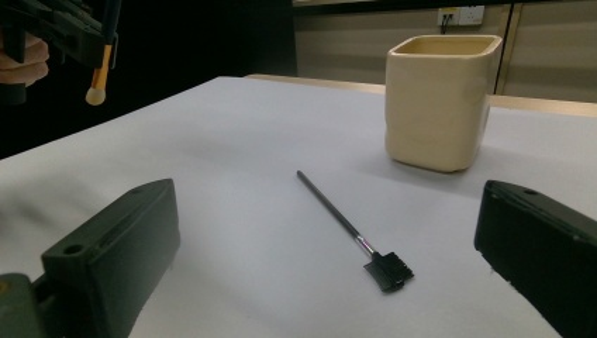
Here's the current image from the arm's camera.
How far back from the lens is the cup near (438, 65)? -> Around 239 millimeters.
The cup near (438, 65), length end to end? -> Around 134 millimeters.
